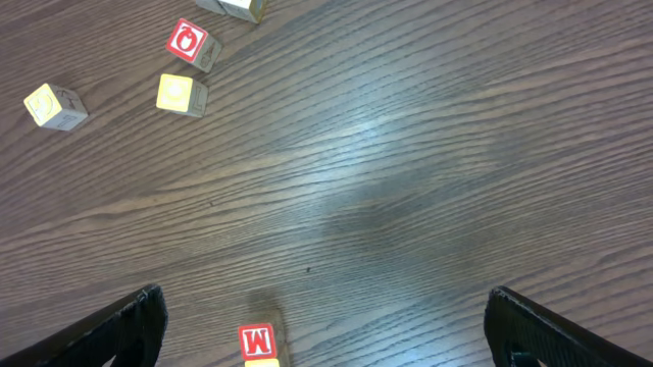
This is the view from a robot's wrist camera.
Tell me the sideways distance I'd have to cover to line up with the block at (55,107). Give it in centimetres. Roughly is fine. 25 cm left
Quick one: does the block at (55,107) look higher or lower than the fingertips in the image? higher
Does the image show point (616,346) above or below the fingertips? below
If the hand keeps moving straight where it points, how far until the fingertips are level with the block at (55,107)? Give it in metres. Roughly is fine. 0.23 m
